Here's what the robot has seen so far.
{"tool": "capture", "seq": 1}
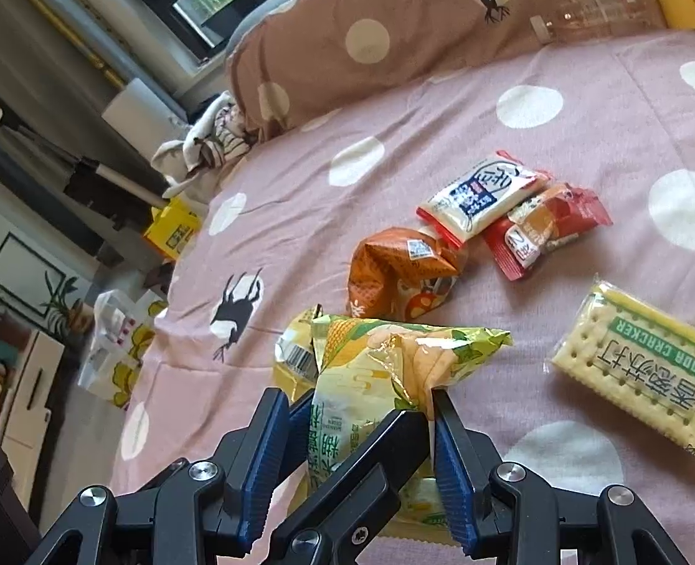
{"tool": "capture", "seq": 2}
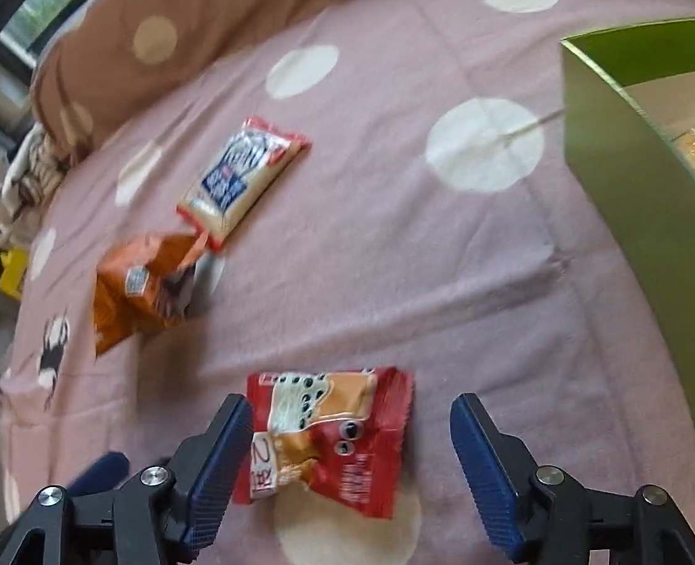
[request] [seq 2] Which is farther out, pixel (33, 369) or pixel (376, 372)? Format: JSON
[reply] {"result": "pixel (33, 369)"}
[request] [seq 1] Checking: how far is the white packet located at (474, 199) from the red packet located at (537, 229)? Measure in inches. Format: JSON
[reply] {"result_in": 2.3}
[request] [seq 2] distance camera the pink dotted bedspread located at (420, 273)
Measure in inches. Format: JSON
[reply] {"result_in": 6.8}
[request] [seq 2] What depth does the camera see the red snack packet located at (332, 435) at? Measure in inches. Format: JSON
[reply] {"result_in": 5.5}
